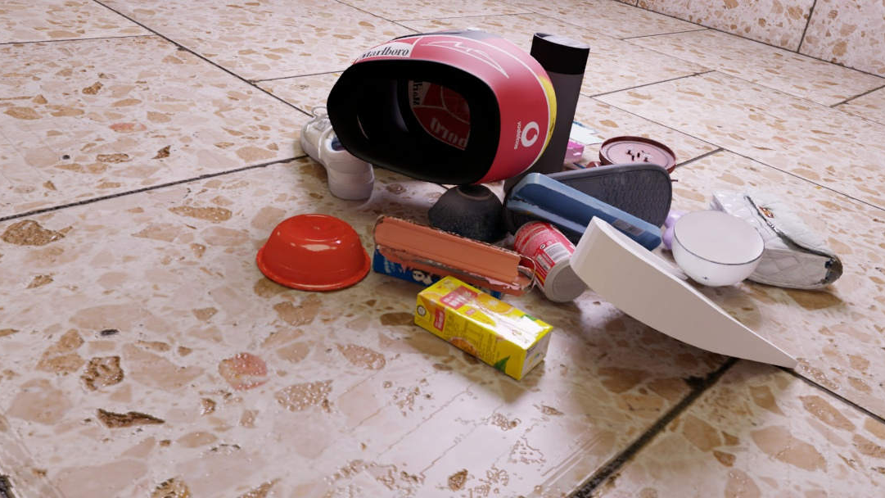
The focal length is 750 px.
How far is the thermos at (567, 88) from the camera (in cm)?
110.2
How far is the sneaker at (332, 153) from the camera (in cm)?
110.9
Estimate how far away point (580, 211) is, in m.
0.923
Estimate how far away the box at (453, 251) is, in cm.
83.0
